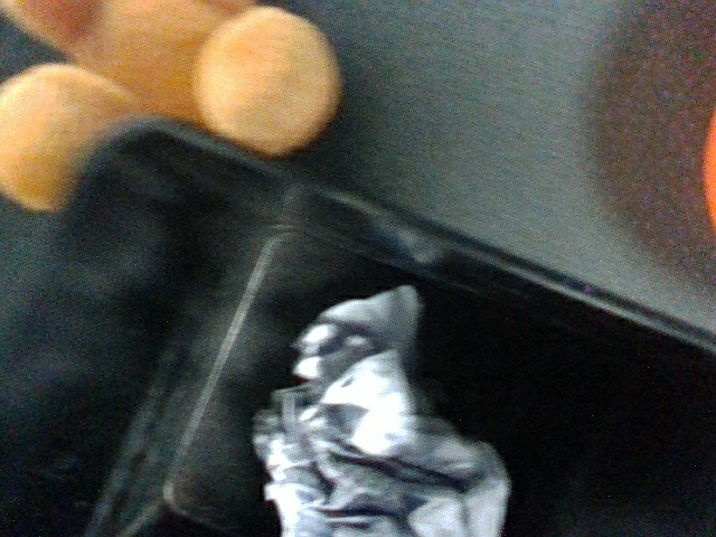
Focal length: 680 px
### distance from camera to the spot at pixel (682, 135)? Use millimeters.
204 millimetres

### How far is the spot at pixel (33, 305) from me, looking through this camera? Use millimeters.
83 millimetres

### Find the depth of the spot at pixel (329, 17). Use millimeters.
207 millimetres

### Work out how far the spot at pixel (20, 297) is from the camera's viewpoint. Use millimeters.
211 millimetres

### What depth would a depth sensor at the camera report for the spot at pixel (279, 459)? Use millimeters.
167 millimetres

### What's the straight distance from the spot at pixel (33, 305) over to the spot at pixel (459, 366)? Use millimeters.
141 millimetres

